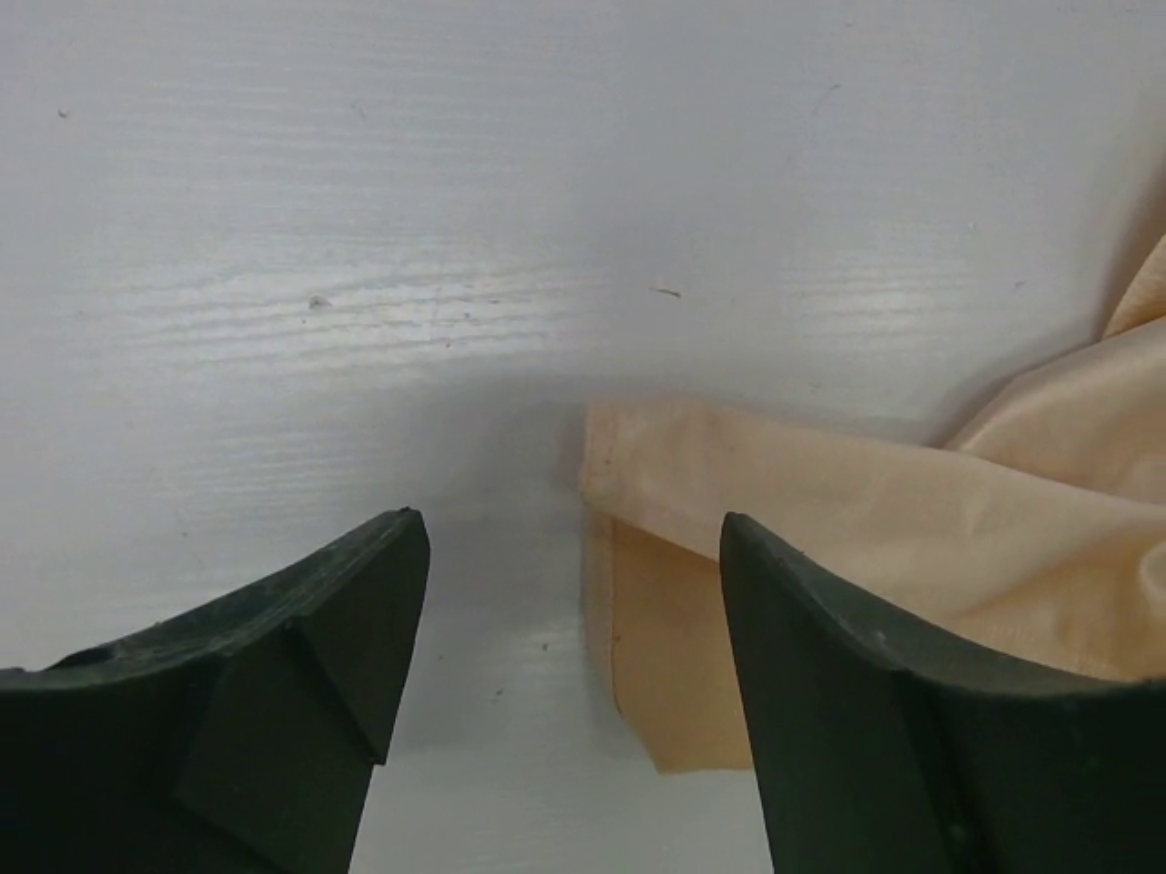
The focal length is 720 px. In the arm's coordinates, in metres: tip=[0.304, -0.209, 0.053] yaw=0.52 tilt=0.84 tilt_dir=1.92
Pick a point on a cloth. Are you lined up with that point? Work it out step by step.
Cloth: pixel (1017, 536)
Going straight down, the gripper lands at: (546, 494)
Gap right in the image: about 0.131 m
Gap up in the image: about -0.012 m
Image right, in the arm's axes = (cos(yaw), sin(yaw)) = (cos(0.52), sin(0.52)) = (0.868, 0.497)
Image up, in the arm's axes = (-sin(yaw), cos(yaw)) = (-0.497, 0.868)
Move = gap right * image right + gap up * image up = 0.131 * (0.868, 0.497) + (-0.012) * (-0.497, 0.868) = (0.120, 0.055) m
Target = tip + move = (0.304, -0.209) + (0.120, 0.055) = (0.424, -0.154) m
Length of the move = sqrt(0.120^2 + 0.055^2) = 0.132 m
Lined up (within 0.02 m)? 0.132 >= 0.02, so no
